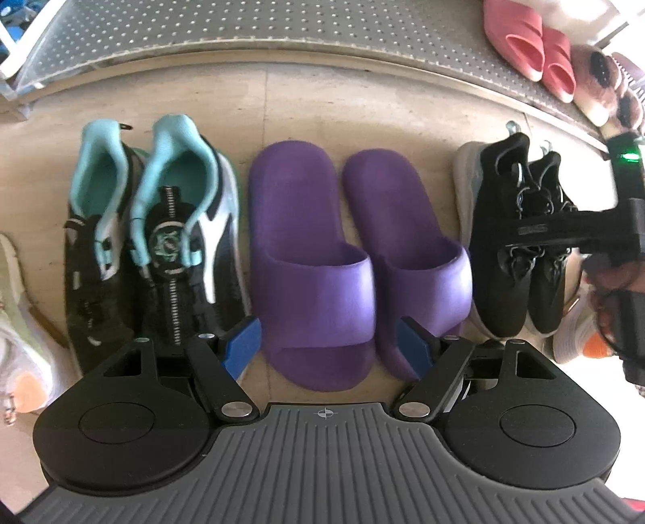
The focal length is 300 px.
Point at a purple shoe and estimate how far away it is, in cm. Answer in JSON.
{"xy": [312, 282], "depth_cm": 22.7}
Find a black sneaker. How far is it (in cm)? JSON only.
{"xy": [99, 270], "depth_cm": 17.8}
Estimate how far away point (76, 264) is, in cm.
17.8
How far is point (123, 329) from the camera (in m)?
0.206
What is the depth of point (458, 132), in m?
0.382
